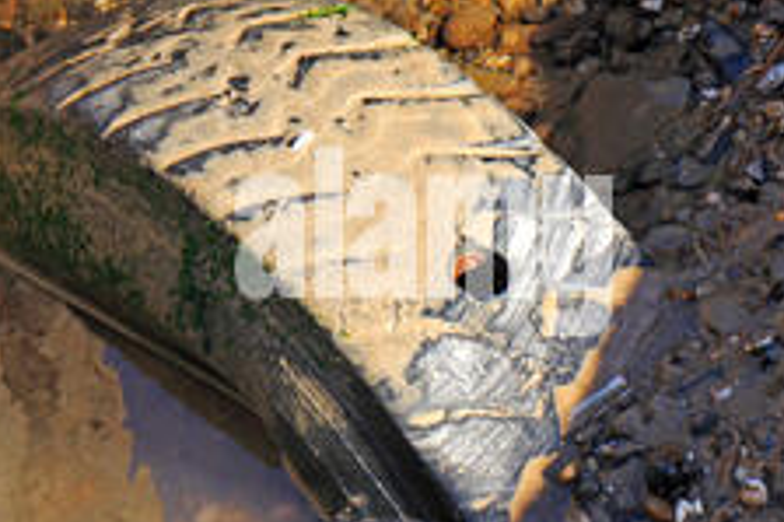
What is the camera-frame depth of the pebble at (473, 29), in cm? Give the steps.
Edge pixels: (443, 25), (496, 25)
True span across the line of sight ≈ 11.8 cm
Span in pixels = 496 − 443 = 53 px
Focal length ≈ 1710 px
Depth = focal length × true span ÷ span in pixels = 1710 × 11.8 ÷ 53 = 380.7 cm
